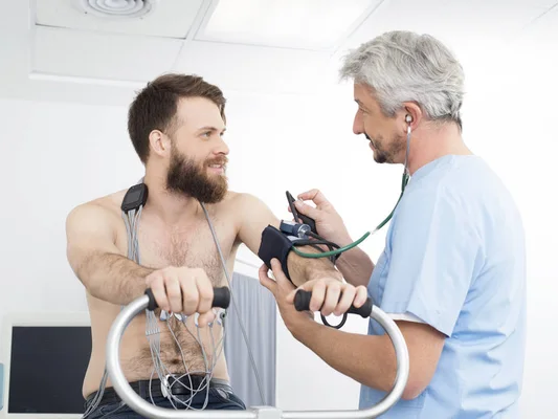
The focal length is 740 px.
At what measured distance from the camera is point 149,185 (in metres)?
2.17

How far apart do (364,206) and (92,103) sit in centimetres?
178

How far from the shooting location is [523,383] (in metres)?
4.48

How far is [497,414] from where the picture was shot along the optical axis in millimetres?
1393

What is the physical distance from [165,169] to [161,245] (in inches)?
9.0

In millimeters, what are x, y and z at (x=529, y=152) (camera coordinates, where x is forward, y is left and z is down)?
(4702, -1582, -361)

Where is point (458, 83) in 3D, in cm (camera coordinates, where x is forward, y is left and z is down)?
(158, -38, -27)

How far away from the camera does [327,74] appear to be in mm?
4062

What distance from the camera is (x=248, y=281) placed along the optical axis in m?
3.45

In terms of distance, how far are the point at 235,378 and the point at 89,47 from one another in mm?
1717

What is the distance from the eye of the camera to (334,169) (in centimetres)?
471

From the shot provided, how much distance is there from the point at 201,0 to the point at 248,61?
2.66ft

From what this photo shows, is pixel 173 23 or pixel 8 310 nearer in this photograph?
pixel 173 23

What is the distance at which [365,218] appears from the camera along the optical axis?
184 inches

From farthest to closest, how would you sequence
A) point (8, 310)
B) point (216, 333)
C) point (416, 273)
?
point (8, 310) → point (216, 333) → point (416, 273)

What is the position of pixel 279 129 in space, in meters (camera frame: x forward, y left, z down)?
(4.70, 0.00, -0.51)

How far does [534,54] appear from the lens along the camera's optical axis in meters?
3.83

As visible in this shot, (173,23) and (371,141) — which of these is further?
(173,23)

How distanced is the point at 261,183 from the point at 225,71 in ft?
2.79

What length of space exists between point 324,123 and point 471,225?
3401 mm

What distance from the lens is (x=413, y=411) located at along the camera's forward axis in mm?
1403

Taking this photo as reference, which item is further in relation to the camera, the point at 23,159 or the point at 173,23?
the point at 23,159

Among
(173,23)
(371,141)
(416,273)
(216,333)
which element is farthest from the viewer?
(173,23)
